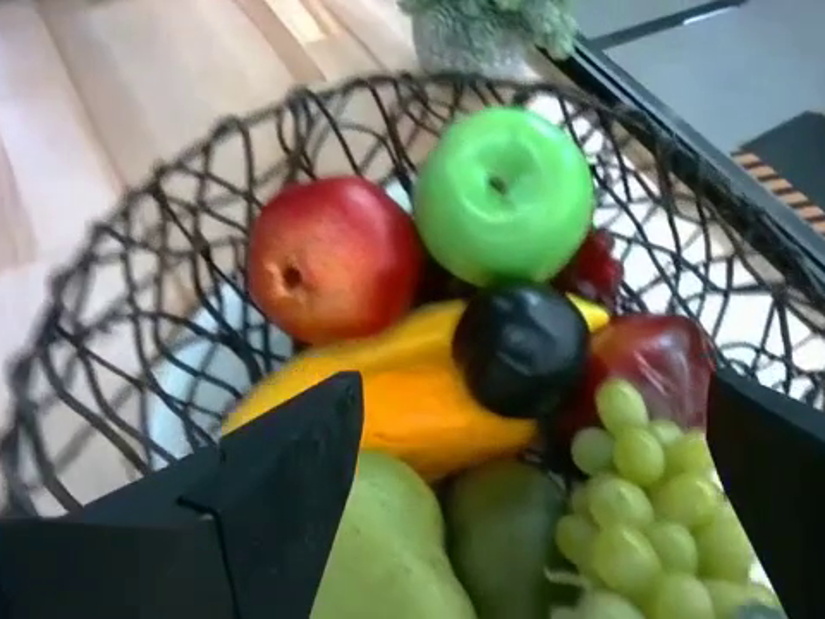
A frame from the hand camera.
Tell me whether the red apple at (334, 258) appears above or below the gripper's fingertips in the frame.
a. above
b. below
a
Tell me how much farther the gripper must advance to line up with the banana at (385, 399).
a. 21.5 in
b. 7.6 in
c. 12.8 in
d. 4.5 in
d
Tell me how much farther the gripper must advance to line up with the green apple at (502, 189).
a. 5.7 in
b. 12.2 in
a
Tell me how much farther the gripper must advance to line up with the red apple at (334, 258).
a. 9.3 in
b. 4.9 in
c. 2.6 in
b
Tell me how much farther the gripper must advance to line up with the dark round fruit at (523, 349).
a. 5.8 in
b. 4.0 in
b
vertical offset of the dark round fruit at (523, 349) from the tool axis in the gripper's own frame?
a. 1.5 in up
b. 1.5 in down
b
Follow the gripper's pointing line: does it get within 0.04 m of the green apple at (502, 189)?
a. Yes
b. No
a
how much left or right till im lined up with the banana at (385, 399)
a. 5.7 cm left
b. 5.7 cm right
a
